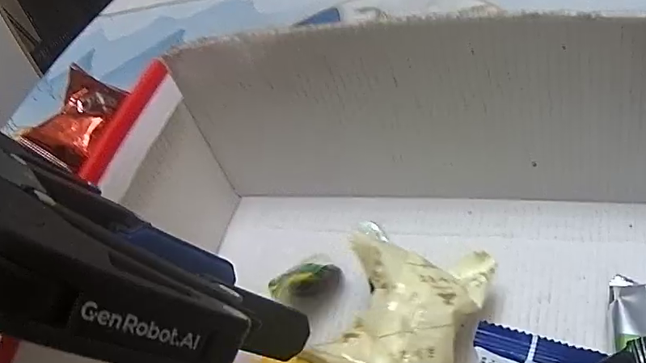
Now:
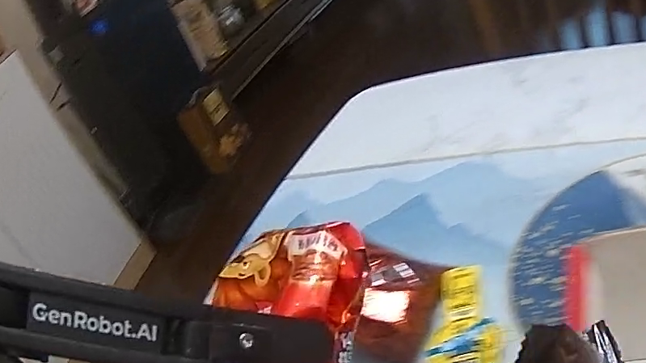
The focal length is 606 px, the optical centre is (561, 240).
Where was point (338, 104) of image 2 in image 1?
out of view
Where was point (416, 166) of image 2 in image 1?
[191, 3]
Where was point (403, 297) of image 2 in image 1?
[99, 120]
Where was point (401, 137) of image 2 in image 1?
out of view
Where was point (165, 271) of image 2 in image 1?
hidden
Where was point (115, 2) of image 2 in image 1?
out of view
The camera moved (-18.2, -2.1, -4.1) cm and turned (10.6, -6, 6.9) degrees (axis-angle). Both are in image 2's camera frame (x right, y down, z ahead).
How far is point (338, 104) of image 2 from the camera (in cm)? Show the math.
Match in image 1: out of view, so can't triangulate
Depth ~ 232.8 cm
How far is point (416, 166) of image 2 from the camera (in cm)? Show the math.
Match in image 1: (191, 3)
Lens distortion: too large to triangulate
Depth ~ 57.6 cm
